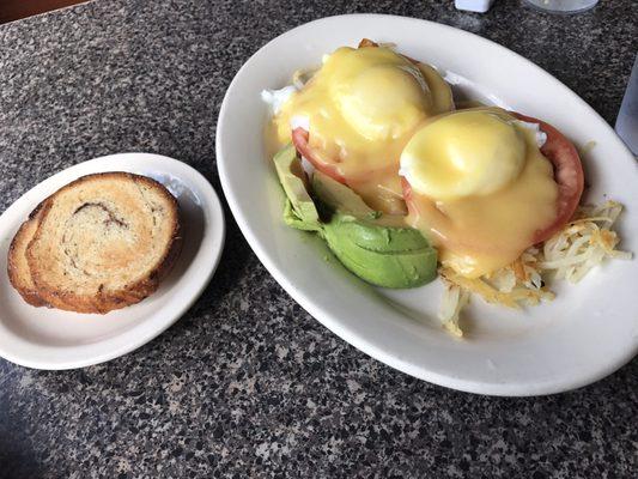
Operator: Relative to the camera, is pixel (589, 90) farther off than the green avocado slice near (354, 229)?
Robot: yes
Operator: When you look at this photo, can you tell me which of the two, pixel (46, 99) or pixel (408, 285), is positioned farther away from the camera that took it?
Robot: pixel (46, 99)
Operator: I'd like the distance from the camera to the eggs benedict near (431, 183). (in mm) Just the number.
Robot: 474
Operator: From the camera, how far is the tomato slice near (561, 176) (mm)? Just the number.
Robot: 493
